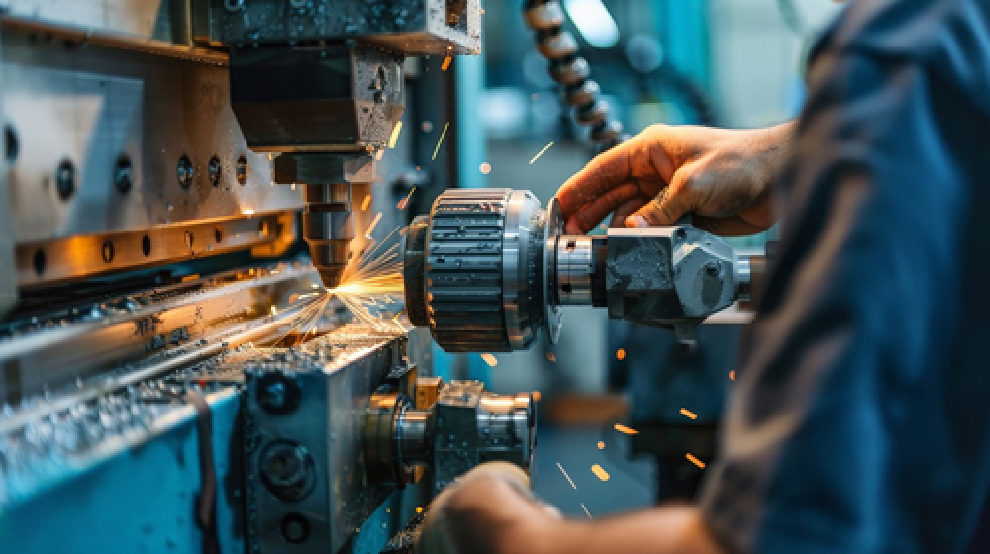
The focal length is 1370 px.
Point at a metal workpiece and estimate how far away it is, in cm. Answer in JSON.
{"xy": [547, 272], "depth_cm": 98.2}
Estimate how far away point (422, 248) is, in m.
0.986
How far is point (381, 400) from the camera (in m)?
0.945
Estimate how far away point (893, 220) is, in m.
0.643
